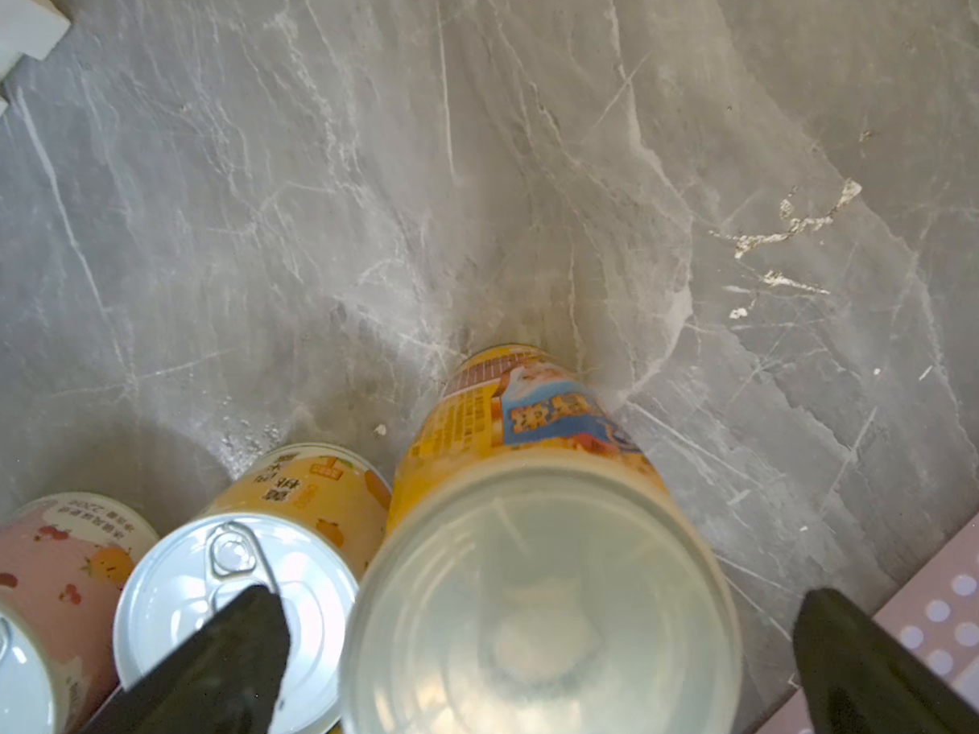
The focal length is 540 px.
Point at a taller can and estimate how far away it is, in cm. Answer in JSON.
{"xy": [541, 666], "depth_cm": 8.4}
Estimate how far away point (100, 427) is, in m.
0.215
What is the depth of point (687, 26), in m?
0.221
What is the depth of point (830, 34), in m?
0.226
